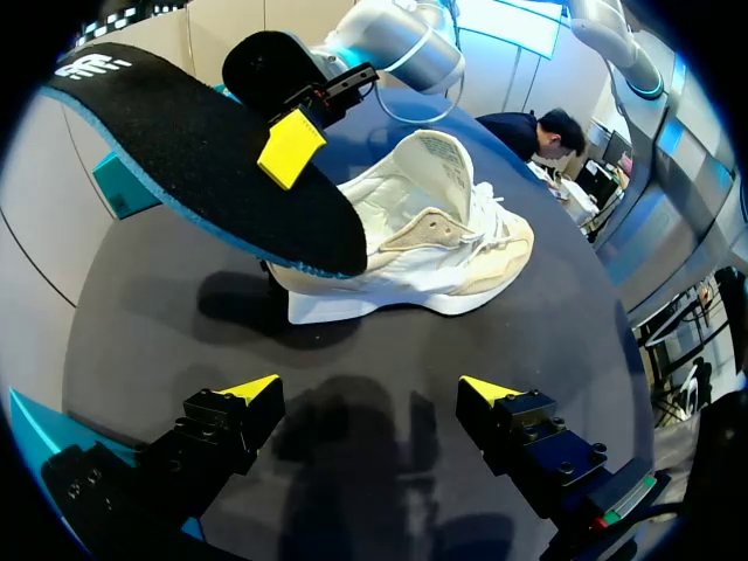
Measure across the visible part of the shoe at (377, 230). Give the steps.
Physical size ≈ 14.8 cm
Endpoints: (343, 183), (438, 312)
Size in the image = √((438 - 343)² + (312 - 183)²) = 160 px
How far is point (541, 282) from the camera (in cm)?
27.2
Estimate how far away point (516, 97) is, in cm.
146.2
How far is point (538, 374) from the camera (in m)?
0.207
